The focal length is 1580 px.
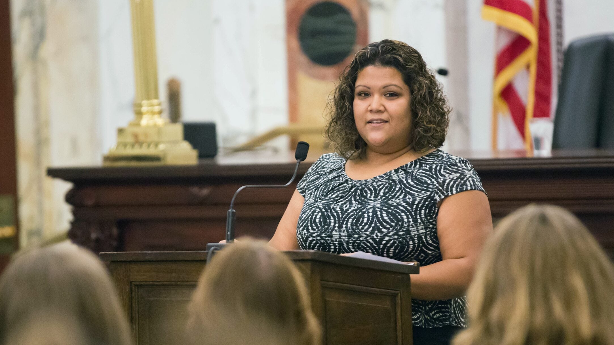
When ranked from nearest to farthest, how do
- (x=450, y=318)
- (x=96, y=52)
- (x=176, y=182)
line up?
(x=450, y=318) < (x=176, y=182) < (x=96, y=52)

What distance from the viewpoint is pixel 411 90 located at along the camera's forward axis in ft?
17.0

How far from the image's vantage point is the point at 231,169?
6837 mm

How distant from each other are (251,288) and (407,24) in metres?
10.3

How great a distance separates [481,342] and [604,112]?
21.8ft

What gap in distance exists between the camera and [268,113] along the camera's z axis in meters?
12.9

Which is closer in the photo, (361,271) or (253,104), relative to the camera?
(361,271)

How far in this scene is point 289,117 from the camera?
12.8m

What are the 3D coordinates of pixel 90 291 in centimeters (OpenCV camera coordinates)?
(-31, 17, 229)

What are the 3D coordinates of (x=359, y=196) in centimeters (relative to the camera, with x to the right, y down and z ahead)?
(17, 8, 508)

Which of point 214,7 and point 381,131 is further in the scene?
point 214,7

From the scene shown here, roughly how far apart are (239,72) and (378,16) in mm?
1249

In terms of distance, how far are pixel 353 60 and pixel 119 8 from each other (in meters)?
8.21

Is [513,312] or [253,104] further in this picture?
[253,104]

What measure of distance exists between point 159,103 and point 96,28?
18.7 ft

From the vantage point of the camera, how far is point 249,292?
242 centimetres

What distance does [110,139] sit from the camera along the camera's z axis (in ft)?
44.2

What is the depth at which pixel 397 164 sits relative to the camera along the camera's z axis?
17.0 feet

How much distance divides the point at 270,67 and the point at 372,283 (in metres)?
8.90

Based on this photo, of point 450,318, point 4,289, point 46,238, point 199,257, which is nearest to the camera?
point 4,289

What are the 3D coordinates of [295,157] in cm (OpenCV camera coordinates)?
(-4, -5, 474)

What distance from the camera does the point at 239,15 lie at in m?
12.9

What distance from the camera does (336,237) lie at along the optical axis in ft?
16.2
